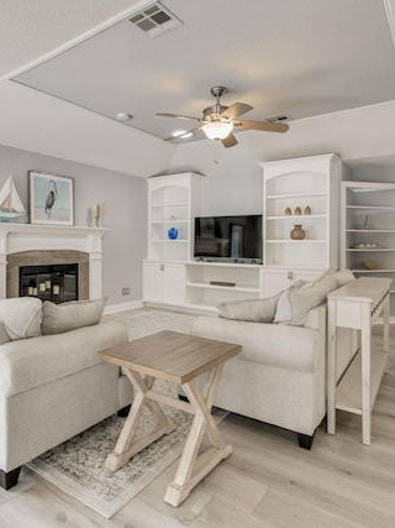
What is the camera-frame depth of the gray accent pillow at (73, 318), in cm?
207.8
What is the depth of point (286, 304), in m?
2.188
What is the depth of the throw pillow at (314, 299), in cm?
215.3
